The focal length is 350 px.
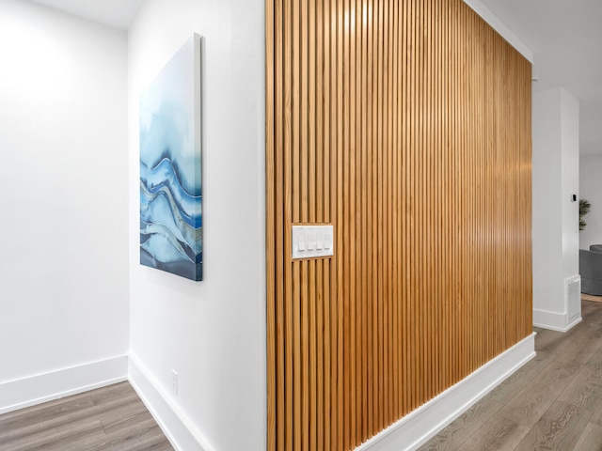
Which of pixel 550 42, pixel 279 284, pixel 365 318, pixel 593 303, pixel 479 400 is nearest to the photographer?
pixel 279 284

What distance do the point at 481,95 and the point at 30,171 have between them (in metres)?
3.15

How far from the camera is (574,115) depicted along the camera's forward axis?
14.0ft

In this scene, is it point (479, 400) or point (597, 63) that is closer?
point (479, 400)

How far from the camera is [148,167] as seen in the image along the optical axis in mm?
2238

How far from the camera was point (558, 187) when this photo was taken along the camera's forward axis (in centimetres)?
398

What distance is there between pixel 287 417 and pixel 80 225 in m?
2.11

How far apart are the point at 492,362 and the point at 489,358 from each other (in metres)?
0.04

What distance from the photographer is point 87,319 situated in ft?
8.45

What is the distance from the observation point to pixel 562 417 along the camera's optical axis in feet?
7.22

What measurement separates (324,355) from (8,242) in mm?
2206

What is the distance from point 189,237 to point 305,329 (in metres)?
0.74

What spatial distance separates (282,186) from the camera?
130 cm

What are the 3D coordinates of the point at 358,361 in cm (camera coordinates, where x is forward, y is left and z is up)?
(161, -27, -63)

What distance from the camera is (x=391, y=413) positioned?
1772 millimetres

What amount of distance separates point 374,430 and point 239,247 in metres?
1.13

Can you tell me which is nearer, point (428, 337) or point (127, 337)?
point (428, 337)

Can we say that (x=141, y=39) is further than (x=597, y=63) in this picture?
No

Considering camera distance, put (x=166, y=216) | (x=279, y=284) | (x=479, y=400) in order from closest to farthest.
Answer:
(x=279, y=284)
(x=166, y=216)
(x=479, y=400)

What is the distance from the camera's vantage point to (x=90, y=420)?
7.10ft

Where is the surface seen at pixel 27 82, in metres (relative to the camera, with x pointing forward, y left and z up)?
(2.34, 1.84, 0.96)

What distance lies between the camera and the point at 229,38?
56.3 inches

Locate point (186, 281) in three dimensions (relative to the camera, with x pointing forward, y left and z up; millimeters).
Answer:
(1837, 602, -295)
